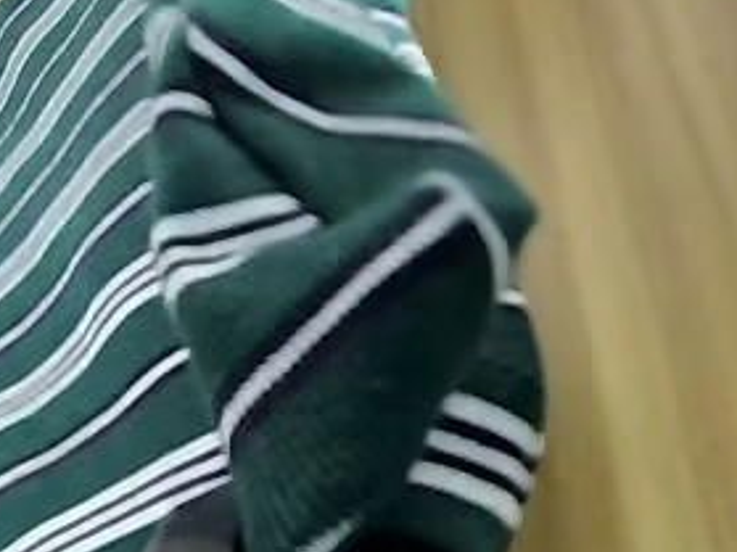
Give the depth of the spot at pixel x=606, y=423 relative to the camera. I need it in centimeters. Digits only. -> 12.4
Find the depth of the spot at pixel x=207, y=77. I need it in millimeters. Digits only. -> 100
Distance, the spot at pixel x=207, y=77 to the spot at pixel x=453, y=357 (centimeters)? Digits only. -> 5.1
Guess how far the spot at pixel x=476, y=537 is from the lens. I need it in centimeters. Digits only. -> 7.1
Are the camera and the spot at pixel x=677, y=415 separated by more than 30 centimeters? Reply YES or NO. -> NO
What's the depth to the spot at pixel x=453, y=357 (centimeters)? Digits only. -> 7.0
